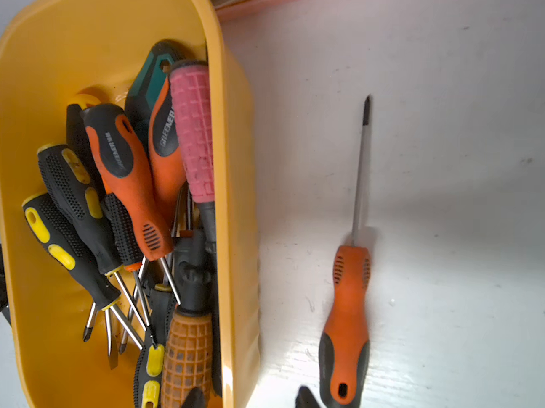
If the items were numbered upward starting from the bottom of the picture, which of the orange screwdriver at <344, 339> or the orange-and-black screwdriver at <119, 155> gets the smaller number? the orange screwdriver
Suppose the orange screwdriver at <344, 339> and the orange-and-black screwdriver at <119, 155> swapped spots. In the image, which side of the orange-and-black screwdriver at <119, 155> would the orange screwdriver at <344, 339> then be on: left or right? left
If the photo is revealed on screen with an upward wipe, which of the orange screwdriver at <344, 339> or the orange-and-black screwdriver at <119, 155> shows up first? the orange screwdriver
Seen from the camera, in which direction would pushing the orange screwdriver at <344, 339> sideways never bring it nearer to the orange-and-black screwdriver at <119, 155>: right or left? right
